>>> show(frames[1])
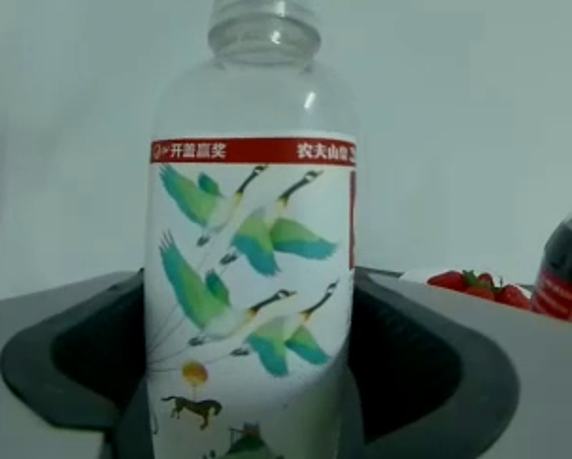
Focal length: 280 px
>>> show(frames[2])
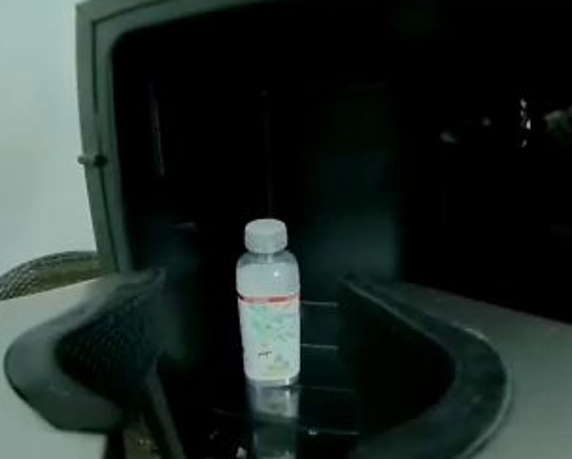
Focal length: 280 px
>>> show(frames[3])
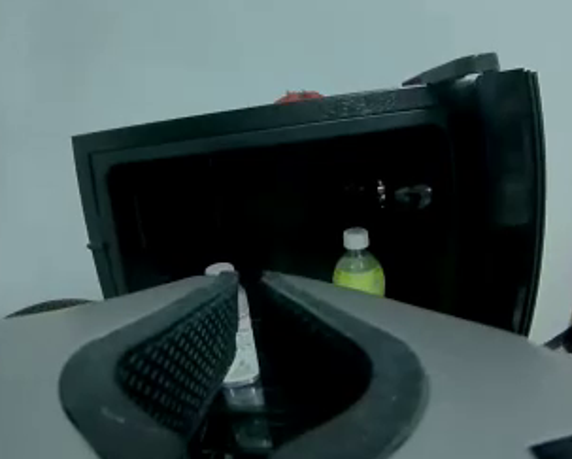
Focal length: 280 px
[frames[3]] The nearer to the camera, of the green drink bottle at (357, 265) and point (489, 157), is point (489, 157).
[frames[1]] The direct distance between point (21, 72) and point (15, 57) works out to 4.1 cm.
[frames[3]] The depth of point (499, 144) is 18.3 cm.
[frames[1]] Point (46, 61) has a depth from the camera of 36.3 cm.
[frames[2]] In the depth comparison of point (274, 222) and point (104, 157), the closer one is point (104, 157).
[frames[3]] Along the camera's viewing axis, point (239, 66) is 54.0 cm out.
